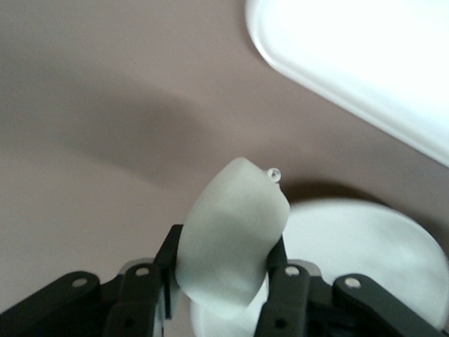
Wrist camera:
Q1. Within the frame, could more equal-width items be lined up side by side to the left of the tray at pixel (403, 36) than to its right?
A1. yes

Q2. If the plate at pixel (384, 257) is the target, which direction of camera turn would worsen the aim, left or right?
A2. left

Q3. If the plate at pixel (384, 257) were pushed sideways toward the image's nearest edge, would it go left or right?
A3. right

